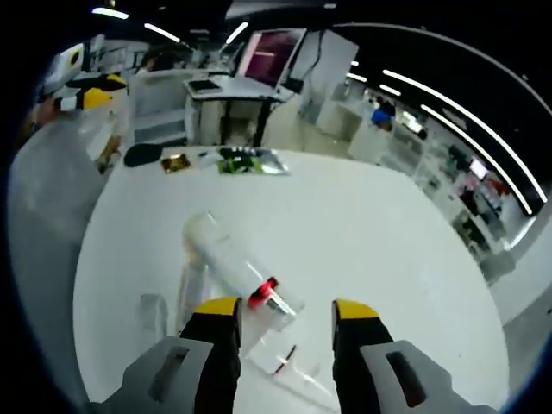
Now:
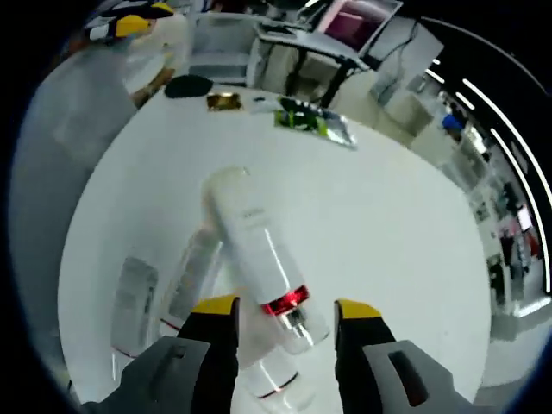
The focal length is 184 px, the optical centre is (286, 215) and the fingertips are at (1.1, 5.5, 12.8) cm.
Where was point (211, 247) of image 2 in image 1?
[201, 270]
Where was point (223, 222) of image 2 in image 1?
[204, 252]
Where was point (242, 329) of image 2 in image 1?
[243, 329]
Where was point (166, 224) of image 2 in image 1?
[159, 267]
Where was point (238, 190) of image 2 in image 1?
[209, 226]
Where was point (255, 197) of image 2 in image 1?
[222, 229]
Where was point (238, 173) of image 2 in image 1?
[205, 215]
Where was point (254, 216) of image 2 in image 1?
[224, 241]
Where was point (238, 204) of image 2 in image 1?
[212, 237]
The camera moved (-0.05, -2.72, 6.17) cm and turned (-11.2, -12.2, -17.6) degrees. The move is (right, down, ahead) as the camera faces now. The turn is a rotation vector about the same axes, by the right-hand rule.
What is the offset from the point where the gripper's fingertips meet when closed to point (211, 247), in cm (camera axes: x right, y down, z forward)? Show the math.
Match in image 1: (201, 270)
Lens distortion: significant, but it mostly cancels in the depth
With the camera's turn undone = (201, 270) rotated by (11.2, 12.2, 17.6) degrees = (240, 211)
Disparity in y = 211 - 247 = -36 px
Pixels from centre = 211 - 215 = -4 px
Depth = (focal length × move down - pixels from centre × move ahead) / disparity = (184 × (-2.72) - (-4) × 6.17) / (-36) = (-500.48 - (-24.68)) / (-36) = -475.8 / (-36) = 13.2 cm
Right of the camera ≈ -5.8 cm
Down from the camera ≈ 2.4 cm
Offset = (right, down, depth) - fingertips = (-5.8, 2.4, 13.2) - (1.1, 5.5, 12.8) = (-6.9, -3.1, 0.4) cm
If I closed now, would that point be between the fingertips? no
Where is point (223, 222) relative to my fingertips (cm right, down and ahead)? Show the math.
Match in image 1: (204, 252)
Lens distortion: small
With the camera's turn undone = (204, 252) rotated by (11.2, 12.2, 17.6) degrees = (246, 196)
Disparity in y = 196 - 222 = -26 px
Pixels from centre = 196 - 215 = -19 px
Depth = (focal length × move down - pixels from centre × move ahead) / disparity = (184 × (-2.72) - (-19) × 6.17) / (-26) = (-500.48 - (-117.23)) / (-26) = -383.25 / (-26) = 14.7 cm
Right of the camera ≈ -5.3 cm
Down from the camera ≈ 0.5 cm
Offset = (right, down, depth) - fingertips = (-5.3, 0.5, 14.7) - (1.1, 5.5, 12.8) = (-6.4, -5.0, 1.9) cm
If I closed now, would that point be between the fingertips? no
